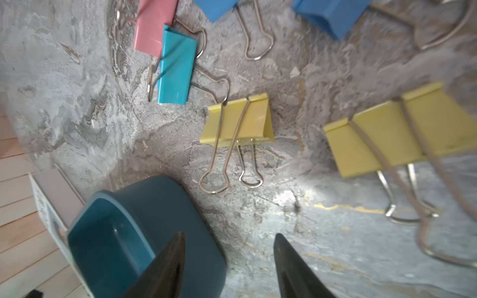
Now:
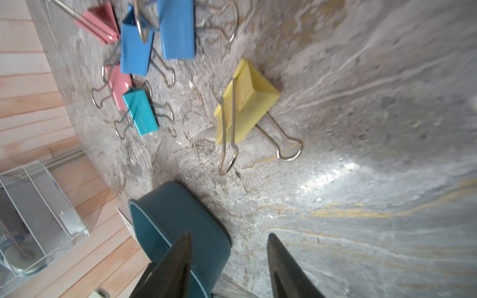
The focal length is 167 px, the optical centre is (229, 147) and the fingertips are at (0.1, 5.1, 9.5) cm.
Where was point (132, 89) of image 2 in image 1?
[172, 30]
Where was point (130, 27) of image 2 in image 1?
out of view
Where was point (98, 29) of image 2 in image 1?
out of view
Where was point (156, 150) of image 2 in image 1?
[157, 128]
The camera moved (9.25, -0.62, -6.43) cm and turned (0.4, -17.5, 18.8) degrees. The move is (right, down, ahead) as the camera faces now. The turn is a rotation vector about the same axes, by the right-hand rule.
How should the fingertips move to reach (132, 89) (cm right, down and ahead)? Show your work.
Match in image 1: (172, 30)
Lens distortion: small
Without the rotation = (172, 30) rotated by (-0.4, 17.5, -18.8) degrees = (193, 56)
Shift in x = 193 − 132 = 61 px
Pixels from centre = 193 − 229 = -36 px
Depth = (focal length × move right − pixels from centre × move ahead) / shift = (167 × 9.25 − (-36) × (-6.43)) / 61 = (1544.75 − 231.48) / 61 = 1313.27 / 61 = 21.5 cm
Right of the camera ≈ -12.5 cm
Down from the camera ≈ -6.9 cm
From the fingertips = (right, down, depth) − fingertips = (-12.5, -6.9, 21.5) − (0.1, 5.1, 9.5) = (-12.6, -12.0, 12.0) cm
Would the fingertips close on that exact spot? no
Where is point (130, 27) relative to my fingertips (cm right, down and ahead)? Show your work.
Match in image 1: out of view, so can't triangulate
Depth ≈ 14.4 cm
Right of the camera ≈ -8.5 cm
Down from the camera ≈ -9.7 cm
From the fingertips = (right, down, depth) − fingertips = (-8.5, -9.7, 14.4) − (0.1, 5.1, 9.5) = (-8.6, -14.8, 4.9) cm
Would the fingertips close on that exact spot? no
